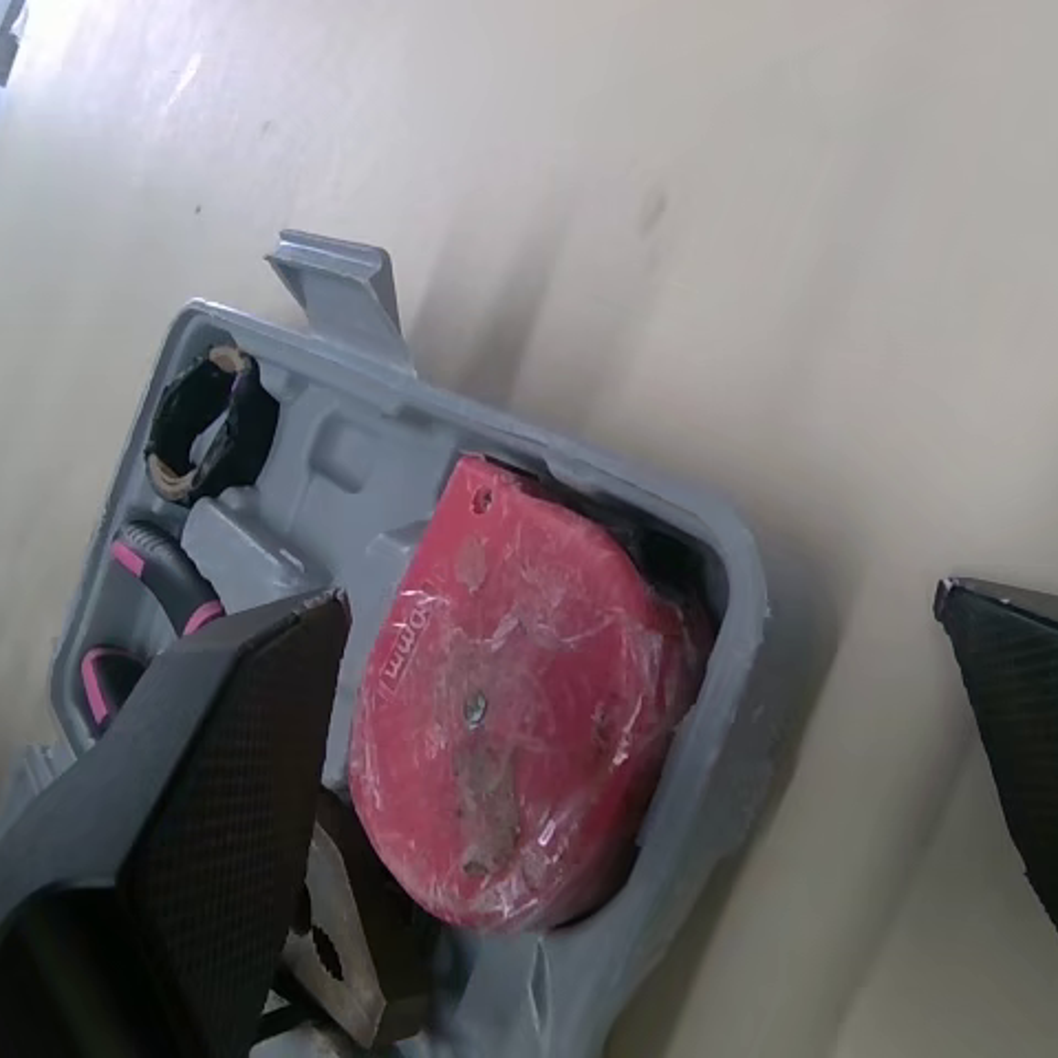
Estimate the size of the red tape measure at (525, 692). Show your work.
Real span ≈ 5.6 cm
Edge pixels: (436, 915), (594, 520)
Span in the image = √((594 - 436)² + (915 - 520)²) = 425 px
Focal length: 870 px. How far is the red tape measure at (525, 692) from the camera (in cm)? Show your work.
Depth = focal length × real span / span in the image = 870 × 5.6 / 425 = 11.5 cm
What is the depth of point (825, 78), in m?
0.129
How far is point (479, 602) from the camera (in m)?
0.124
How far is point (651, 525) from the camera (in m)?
0.110
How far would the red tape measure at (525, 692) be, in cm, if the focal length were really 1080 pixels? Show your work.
Depth = focal length × real span / span in the image = 1080 × 5.6 / 425 = 14.2 cm
